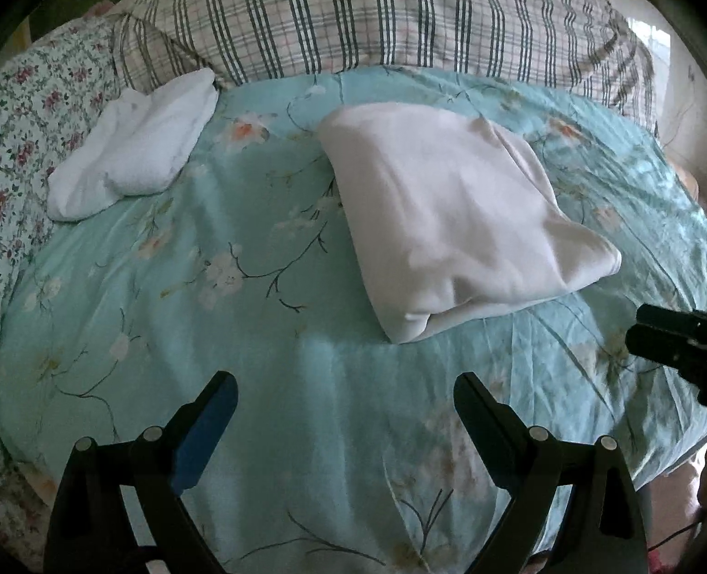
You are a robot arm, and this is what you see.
Find the turquoise floral bedspread and give the pixel. Don't guess: give "absent" if it isn't shown. (241,272)
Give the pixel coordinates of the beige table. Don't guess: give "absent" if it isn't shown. absent
Can the camera see the white garment right now? Yes
How far is it from the spot at (180,325) over to the spot at (510,443)? Use inches. Roughly 9.3 in
